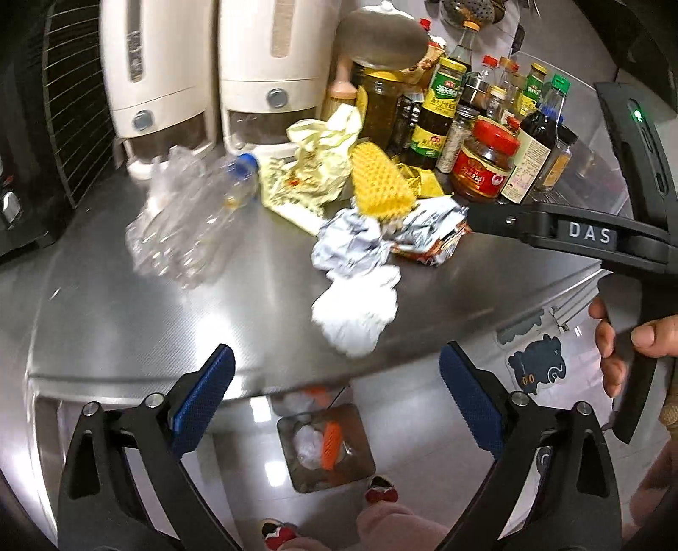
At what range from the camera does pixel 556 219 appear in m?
0.081

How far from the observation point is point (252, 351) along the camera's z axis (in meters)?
0.171

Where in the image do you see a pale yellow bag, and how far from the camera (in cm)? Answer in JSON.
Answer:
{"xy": [309, 169], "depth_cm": 26.3}

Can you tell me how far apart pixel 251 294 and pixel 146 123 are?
10.11 inches

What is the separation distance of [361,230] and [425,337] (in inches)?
3.87

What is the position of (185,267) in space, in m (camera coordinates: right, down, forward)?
(-0.136, -0.004, 0.203)

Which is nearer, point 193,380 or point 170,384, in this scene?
point 193,380

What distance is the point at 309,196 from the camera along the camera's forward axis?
0.254 metres

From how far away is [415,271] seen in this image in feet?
0.781

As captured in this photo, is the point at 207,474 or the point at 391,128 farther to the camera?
the point at 207,474

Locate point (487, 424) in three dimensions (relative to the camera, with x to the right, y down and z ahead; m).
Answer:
(0.049, 0.050, 0.065)

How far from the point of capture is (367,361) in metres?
0.180

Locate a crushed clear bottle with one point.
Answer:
[186,221]

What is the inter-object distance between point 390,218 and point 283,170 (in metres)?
0.140

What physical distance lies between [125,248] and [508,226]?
1.069 feet

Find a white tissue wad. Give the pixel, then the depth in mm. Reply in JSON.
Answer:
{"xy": [358, 309], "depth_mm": 183}

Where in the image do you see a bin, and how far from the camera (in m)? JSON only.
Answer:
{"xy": [326, 444], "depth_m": 0.495}

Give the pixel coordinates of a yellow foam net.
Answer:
(376, 182)

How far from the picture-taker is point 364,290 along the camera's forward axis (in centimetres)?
19.1

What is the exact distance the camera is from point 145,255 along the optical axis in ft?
0.657

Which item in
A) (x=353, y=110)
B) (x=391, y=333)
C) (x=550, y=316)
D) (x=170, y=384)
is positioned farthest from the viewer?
(x=550, y=316)

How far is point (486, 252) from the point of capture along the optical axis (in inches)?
10.81

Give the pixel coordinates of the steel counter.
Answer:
(106, 321)
